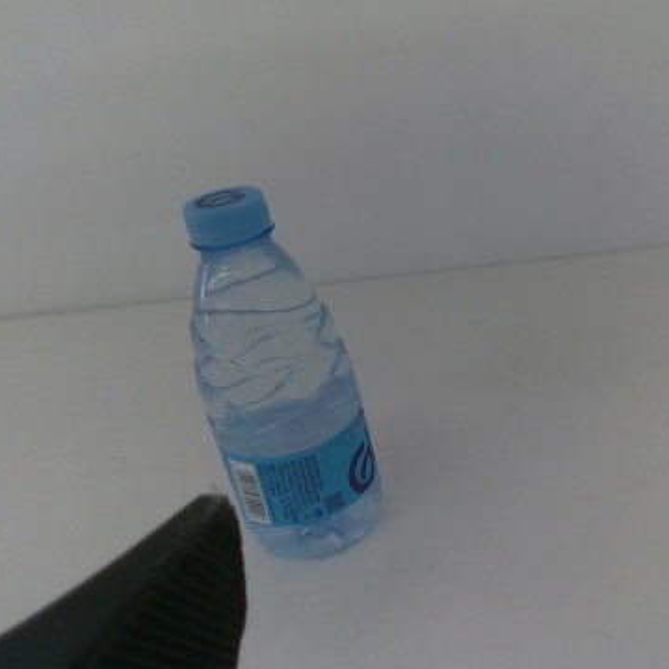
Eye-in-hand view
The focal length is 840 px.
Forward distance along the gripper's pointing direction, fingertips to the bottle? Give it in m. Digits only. 0.21
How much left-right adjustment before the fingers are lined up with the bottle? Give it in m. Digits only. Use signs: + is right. -0.08
